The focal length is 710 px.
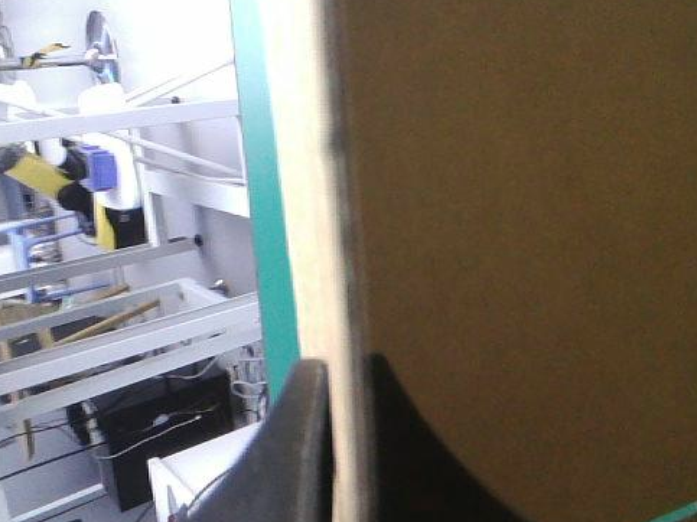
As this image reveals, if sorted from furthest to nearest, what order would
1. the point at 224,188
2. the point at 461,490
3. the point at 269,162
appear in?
1. the point at 224,188
2. the point at 269,162
3. the point at 461,490

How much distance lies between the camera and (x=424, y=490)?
0.079 m

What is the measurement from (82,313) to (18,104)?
41.65 inches

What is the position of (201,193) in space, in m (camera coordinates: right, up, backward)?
(-0.471, 0.215, -2.264)

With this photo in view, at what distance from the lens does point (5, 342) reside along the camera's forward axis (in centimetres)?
272.6

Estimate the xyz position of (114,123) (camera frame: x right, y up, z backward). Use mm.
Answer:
(-604, 357, -1823)

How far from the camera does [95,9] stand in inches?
144.08

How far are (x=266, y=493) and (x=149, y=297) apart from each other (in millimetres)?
3002

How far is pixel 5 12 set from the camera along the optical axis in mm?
5291

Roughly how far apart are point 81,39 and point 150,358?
261.9cm

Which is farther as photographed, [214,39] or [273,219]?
[214,39]

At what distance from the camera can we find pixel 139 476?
7.817 feet

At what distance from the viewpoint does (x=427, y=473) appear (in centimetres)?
8.2

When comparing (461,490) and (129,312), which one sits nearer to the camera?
(461,490)

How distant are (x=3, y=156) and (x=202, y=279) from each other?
1.212 metres

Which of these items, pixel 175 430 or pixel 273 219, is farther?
pixel 175 430

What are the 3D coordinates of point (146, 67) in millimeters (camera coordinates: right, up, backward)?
(-936, 901, -3257)

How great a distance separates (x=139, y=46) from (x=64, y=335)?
1.356 m

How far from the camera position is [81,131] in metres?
1.782

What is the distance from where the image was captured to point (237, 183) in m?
2.145

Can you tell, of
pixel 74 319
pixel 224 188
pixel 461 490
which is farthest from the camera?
pixel 74 319

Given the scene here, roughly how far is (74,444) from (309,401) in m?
2.543

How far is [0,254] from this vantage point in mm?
4753
